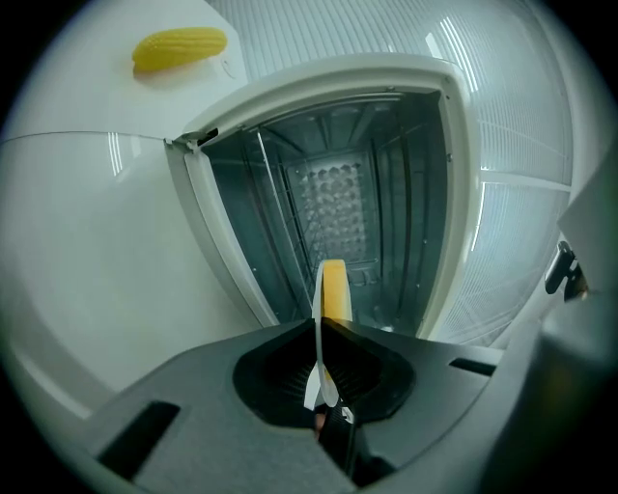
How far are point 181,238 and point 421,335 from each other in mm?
324

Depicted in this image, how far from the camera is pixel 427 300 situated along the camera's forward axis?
0.159 m

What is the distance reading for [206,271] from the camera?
126mm

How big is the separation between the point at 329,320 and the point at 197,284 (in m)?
0.124

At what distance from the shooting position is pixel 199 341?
0.329ft

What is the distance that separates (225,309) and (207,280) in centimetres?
4.0

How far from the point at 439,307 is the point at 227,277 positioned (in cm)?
25.2

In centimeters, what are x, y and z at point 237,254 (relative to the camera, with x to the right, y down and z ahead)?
(-7.4, 0.7, 13.3)

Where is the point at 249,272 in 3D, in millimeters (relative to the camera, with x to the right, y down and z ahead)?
(-67, 27, 146)

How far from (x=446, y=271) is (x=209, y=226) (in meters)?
0.247

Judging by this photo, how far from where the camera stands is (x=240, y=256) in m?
0.137

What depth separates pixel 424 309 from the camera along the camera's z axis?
6.51 inches

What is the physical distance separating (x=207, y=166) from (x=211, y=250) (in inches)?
3.16

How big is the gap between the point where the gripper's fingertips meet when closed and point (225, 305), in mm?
111

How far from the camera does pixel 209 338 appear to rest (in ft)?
0.365

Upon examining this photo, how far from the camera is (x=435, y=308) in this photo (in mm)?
143

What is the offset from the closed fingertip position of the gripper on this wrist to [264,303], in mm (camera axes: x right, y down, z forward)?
(-68, 15, 57)

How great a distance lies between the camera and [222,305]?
139mm

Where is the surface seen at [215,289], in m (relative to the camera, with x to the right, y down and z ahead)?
(-0.103, 0.045, 0.134)

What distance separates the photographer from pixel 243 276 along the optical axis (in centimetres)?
14.4
